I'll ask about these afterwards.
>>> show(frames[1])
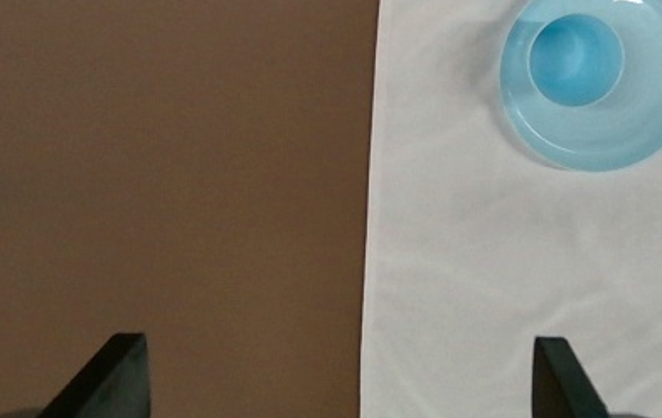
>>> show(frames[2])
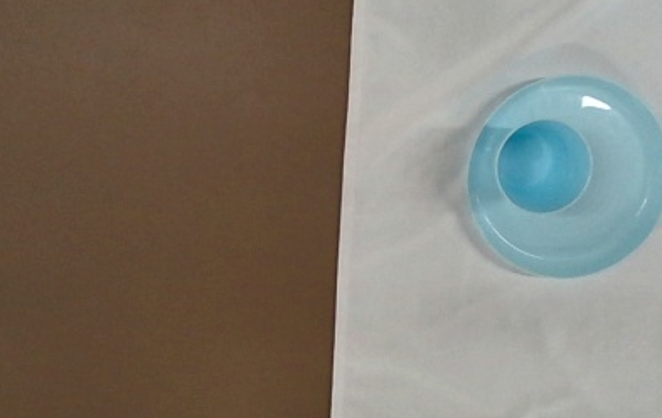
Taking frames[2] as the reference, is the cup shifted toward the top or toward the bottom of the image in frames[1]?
Toward the top.

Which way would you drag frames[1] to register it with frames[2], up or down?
Down.

